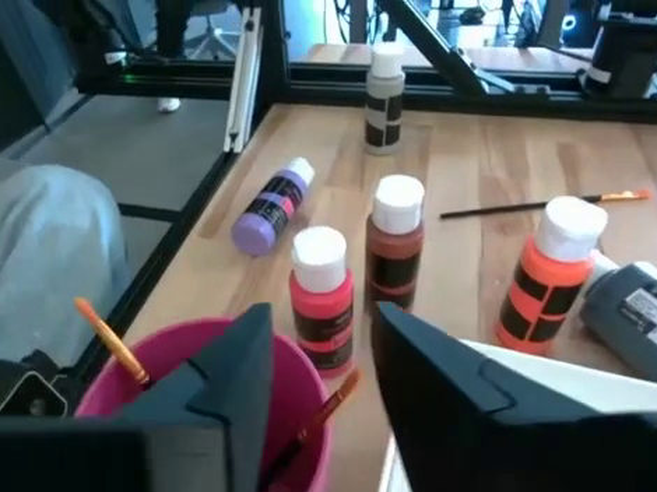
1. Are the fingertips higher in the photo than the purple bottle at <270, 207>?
No.
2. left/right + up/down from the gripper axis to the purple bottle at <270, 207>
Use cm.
To line the gripper up with the purple bottle at <270, 207> in its own frame, it should move 2.5 cm to the left and 4.0 cm down.
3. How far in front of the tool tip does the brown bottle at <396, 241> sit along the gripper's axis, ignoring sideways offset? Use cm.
Looking down the gripper's axis, the fingertips are behind the brown bottle at <396, 241> by 14.4 cm.
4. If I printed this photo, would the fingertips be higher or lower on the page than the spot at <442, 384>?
In the photo, the fingertips appear higher than the spot at <442, 384>.
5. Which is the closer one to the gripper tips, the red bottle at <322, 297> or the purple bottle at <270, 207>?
Of the red bottle at <322, 297> and the purple bottle at <270, 207>, the one closer to the gripper's fingertips is the red bottle.
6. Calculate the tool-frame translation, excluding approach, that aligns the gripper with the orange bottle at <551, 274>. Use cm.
To line the gripper up with the orange bottle at <551, 274> in its own frame, it should move 12.4 cm to the right and 3.9 cm down.
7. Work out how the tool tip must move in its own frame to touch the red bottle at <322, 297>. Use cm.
The fingertips will meet the red bottle at <322, 297> after a gripper-frame move of 0.6 cm to the right, 4.8 cm down and 10.9 cm forward.
